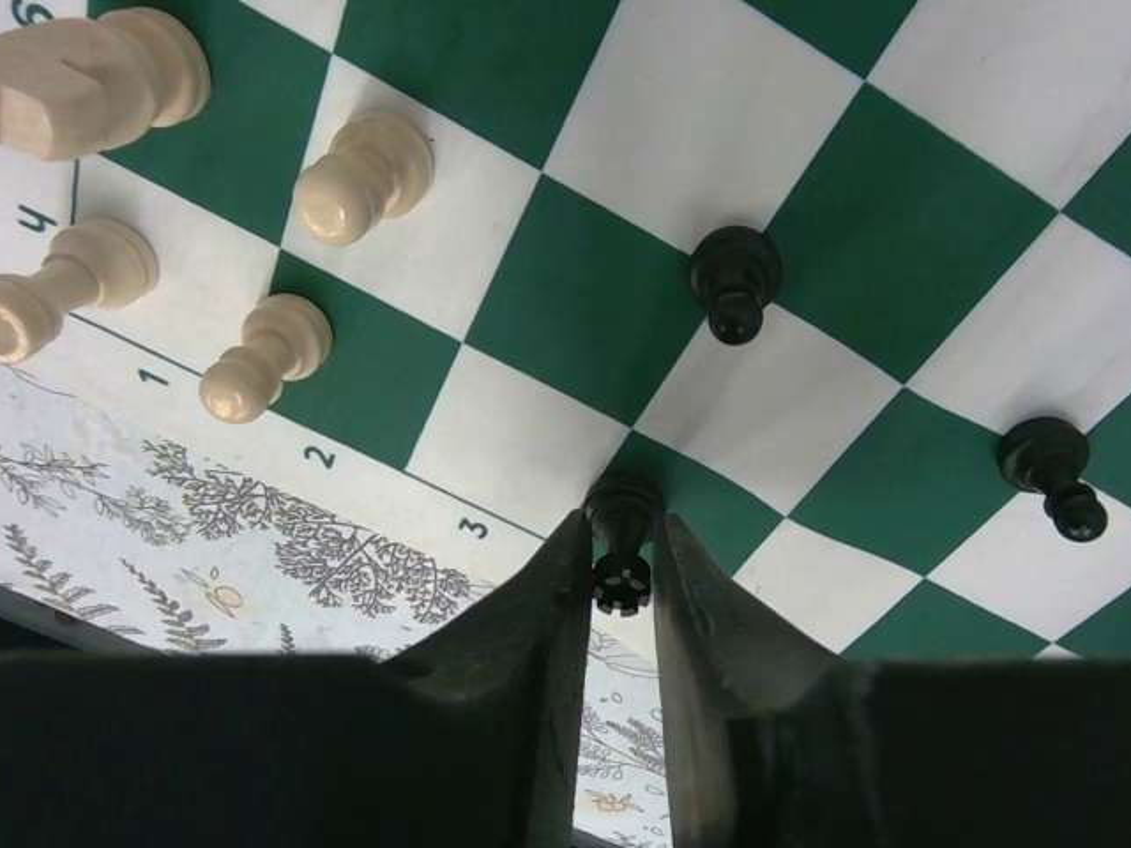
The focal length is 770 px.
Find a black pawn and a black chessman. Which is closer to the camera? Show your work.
Black pawn: at (737, 264), depth: about 12.5 cm
Black chessman: at (622, 502), depth: about 15.8 cm
Comparison: 12.5 < 15.8
Closer: black pawn
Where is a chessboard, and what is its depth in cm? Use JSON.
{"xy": [1043, 181], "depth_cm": 11.8}
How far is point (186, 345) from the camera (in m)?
0.15
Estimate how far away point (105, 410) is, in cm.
16.6
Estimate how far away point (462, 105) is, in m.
0.12
